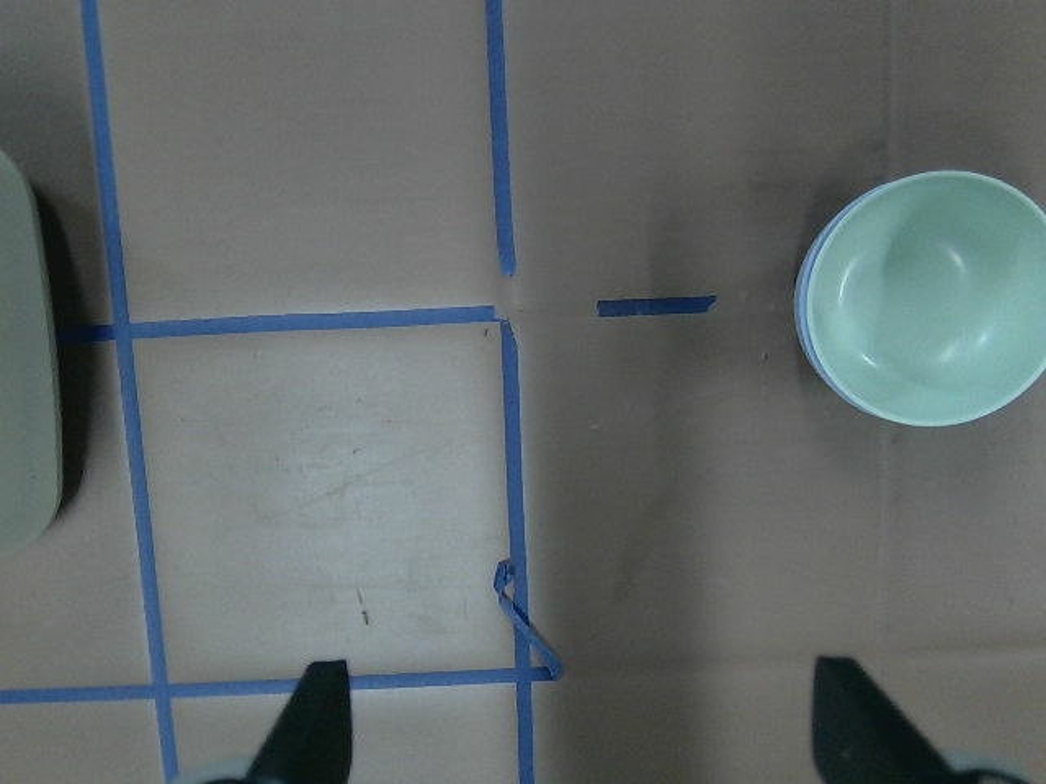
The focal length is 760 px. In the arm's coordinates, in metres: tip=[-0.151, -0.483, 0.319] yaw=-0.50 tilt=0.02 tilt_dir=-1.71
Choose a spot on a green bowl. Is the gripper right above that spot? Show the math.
Green bowl: pixel (929, 293)
Going straight down, the gripper lands at: (543, 422)
Error right in the image ≈ 0.236 m
Error up in the image ≈ 0.079 m
Image right, in the arm's axes = (cos(yaw), sin(yaw)) = (cos(-0.50), sin(-0.50)) = (0.878, -0.479)
Image up, in the arm's axes = (-sin(yaw), cos(yaw)) = (0.479, 0.878)
Move = error right × image right + error up × image up = 0.236 × (0.878, -0.479) + 0.079 × (0.479, 0.878) = (0.245, -0.044) m
Goal = tip + move = (-0.151, -0.483) + (0.245, -0.044) = (0.094, -0.527) m
Length of the move = √(0.245² + (-0.044)²) = 0.249 m
Lined up (within 0.02 m)? 0.249 ≥ 0.02, so no
